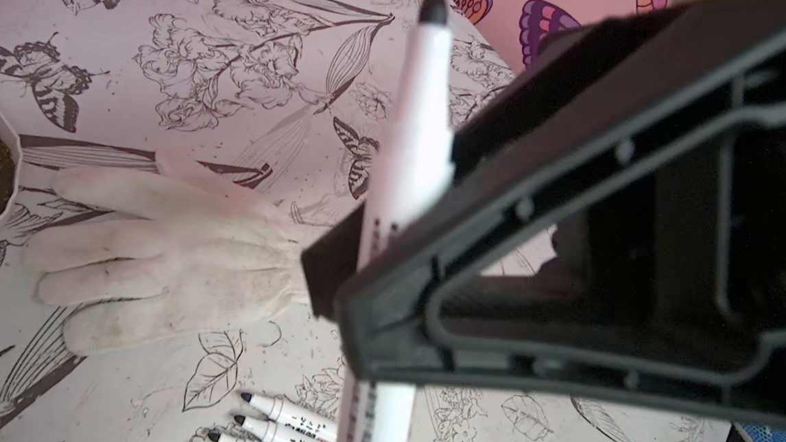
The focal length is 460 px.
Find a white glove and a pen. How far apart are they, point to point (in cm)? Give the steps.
White glove: at (197, 265), depth ≈ 30.8 cm
Pen: at (411, 166), depth ≈ 7.4 cm
Difference in the image plane ≈ 11.5 cm
Depth difference = 30.8 - 7.4 = 23.4 cm
Total distance = sqrt(difference in the image plane^2 + depth difference^2) = sqrt(11.5^2 + 23.4^2) = 26.1 cm
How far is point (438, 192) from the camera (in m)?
0.08
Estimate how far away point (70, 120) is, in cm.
32.9
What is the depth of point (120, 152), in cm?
33.4
